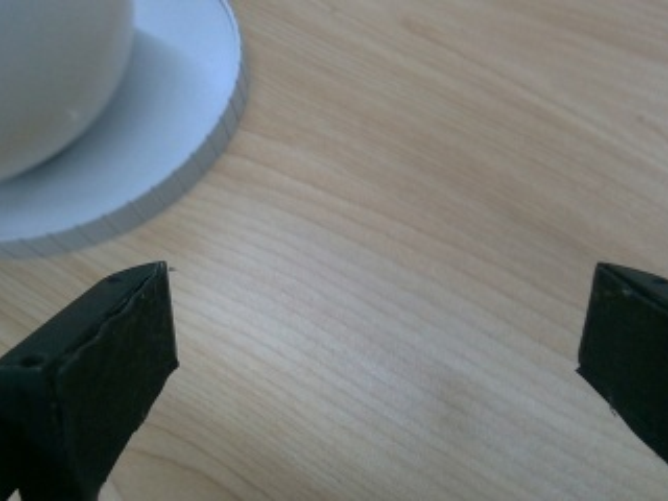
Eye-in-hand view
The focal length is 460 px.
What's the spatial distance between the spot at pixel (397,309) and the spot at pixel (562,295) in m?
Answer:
0.062
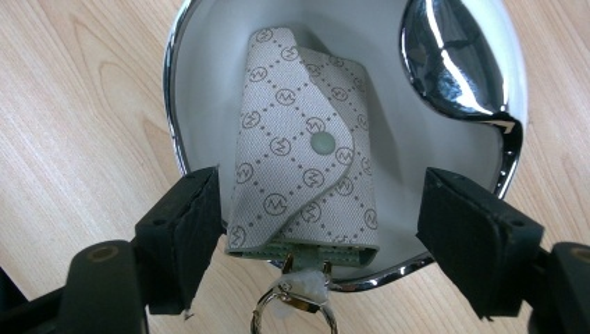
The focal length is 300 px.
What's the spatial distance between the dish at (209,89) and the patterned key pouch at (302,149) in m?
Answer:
0.052
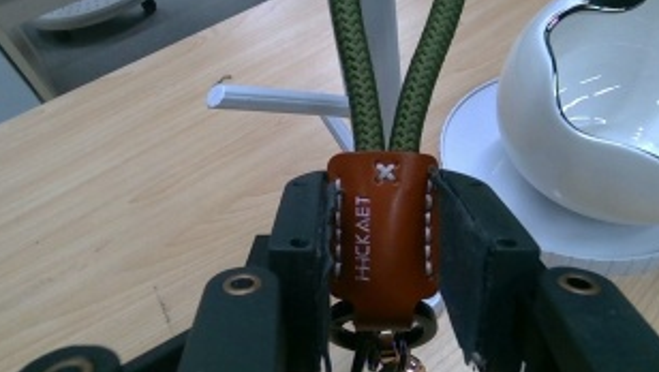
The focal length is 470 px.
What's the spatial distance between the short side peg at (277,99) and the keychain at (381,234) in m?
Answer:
0.058
